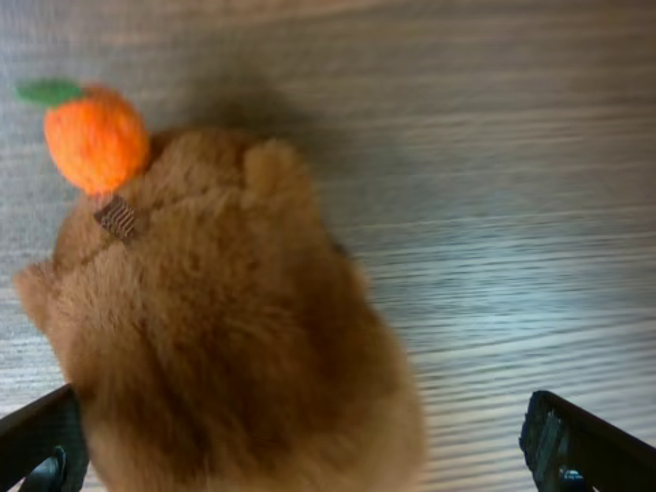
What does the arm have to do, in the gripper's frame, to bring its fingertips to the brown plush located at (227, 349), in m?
That's 0.017 meters left, 0.018 meters up and 0.003 meters back.
